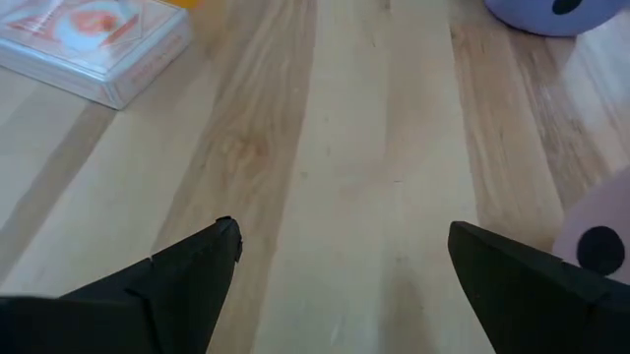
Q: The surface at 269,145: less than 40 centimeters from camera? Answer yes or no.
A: Yes.
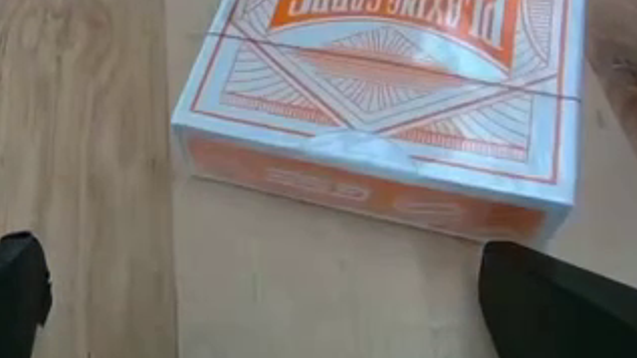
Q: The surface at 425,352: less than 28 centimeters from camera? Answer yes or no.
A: Yes.
